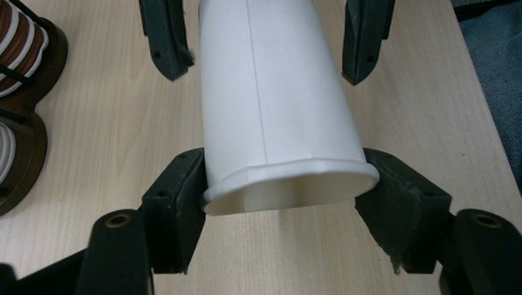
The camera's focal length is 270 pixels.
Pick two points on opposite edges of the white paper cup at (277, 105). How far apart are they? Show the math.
Real size ~ 4.5 cm
Edge pixels: (204, 107), (348, 104)
Apparent size = sqrt((348 - 204)**2 + (107 - 104)**2) = 144 px
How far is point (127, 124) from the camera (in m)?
0.223
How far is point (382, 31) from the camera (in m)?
0.103
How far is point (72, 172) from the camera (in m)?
0.222
